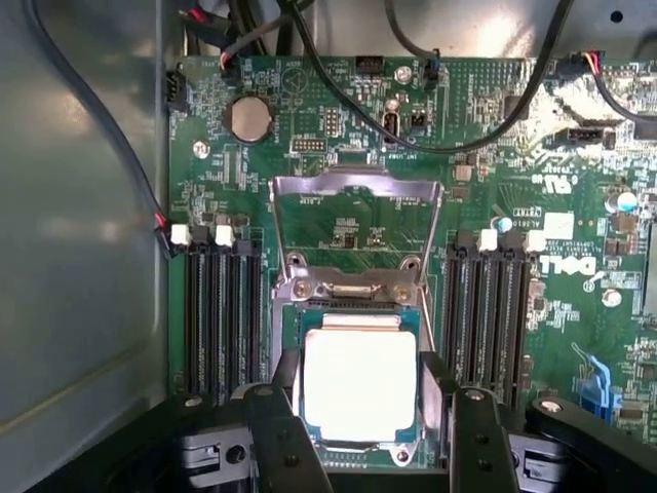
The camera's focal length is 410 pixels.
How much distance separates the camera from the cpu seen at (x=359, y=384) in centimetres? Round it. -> about 14cm
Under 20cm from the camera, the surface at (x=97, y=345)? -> yes
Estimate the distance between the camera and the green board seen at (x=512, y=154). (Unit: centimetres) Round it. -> about 19cm
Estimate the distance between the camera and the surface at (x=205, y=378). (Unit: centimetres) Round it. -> about 20cm
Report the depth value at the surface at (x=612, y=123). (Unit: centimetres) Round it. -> about 18cm
